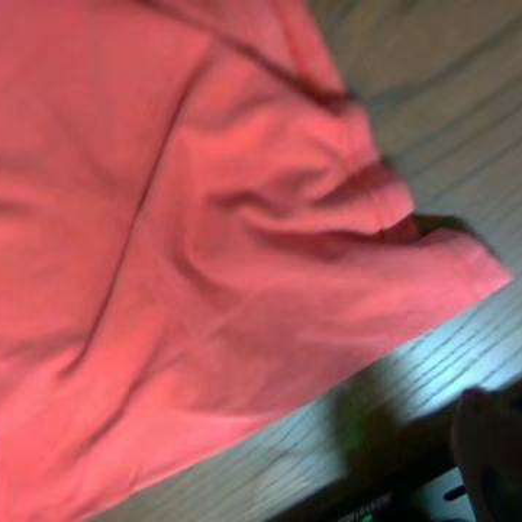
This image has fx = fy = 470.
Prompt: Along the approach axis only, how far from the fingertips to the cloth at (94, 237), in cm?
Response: Around 20.5 cm.

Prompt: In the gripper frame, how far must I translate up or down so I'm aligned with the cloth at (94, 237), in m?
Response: Down 0.040 m.

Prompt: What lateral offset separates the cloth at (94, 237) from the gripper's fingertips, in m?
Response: Left 0.079 m.

